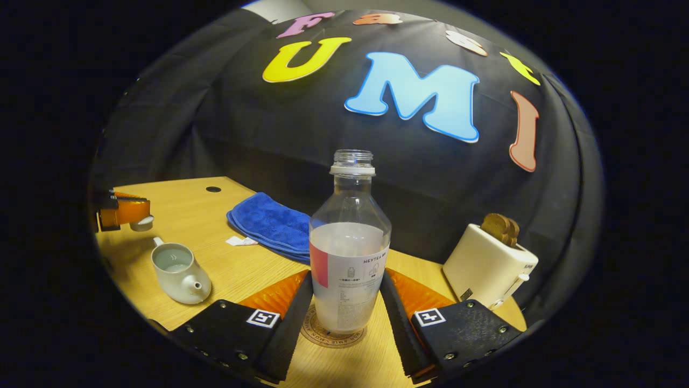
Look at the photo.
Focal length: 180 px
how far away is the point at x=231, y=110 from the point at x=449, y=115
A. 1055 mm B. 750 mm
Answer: B
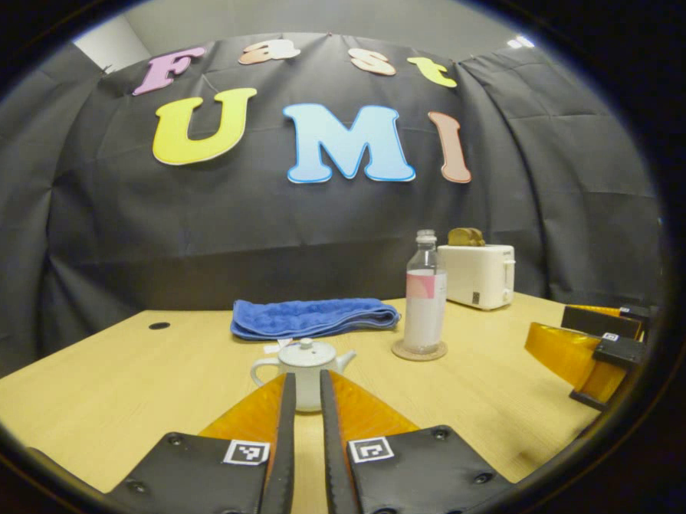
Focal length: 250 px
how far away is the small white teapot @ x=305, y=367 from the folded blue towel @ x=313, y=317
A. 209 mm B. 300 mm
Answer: B
